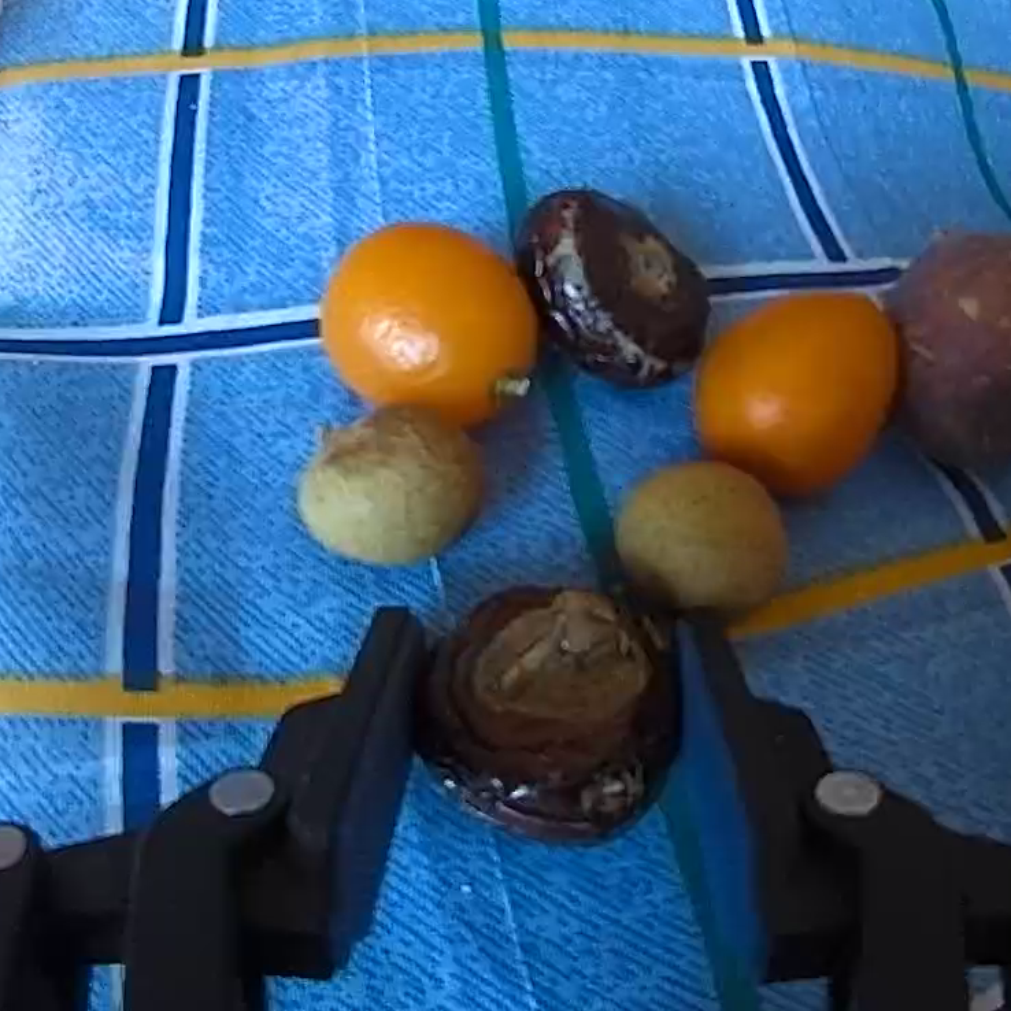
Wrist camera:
[request] Turn the image a quarter turn anticlockwise: which of the small tan fruit located at (391, 485) or the dark brown wrinkled round fruit located at (551, 696) is then nearer the left-hand edge?
A) the dark brown wrinkled round fruit
B) the small tan fruit
[reply] B)
[request] If the image were rotated by 180 degrees, would the dark brown wrinkled round fruit located at (551, 696) lie to the right or left of the small tan fruit located at (391, 485)?
A) right
B) left
[reply] B)
[request] Suppose a robot labels objects in order along a horizontal pass, and the dark brown wrinkled round fruit located at (551, 696) gets a later label than the small tan fruit located at (391, 485). Did it start at the left or right?
A) left
B) right
[reply] A)
